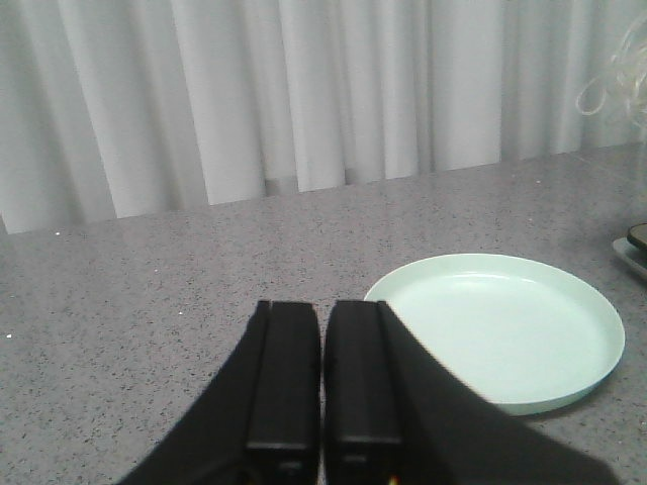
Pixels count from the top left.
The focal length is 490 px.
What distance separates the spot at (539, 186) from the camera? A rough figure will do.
0.64m.

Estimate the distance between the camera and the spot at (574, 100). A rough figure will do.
0.72m.

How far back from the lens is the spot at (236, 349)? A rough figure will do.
0.09m.

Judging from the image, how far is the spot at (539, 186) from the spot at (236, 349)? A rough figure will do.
0.62m.

